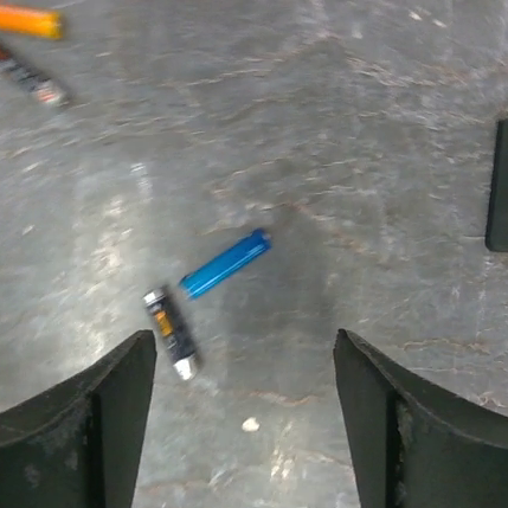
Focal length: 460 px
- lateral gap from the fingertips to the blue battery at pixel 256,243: 0.6 cm to the right.
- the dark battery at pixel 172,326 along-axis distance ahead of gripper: 3.5 cm.
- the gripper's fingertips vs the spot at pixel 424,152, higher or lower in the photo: Lower.
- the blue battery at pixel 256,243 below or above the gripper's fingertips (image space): Above.
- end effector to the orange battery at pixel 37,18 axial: 12.2 cm.
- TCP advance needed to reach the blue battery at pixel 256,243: 5.9 cm.
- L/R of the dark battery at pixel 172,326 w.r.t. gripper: Left.
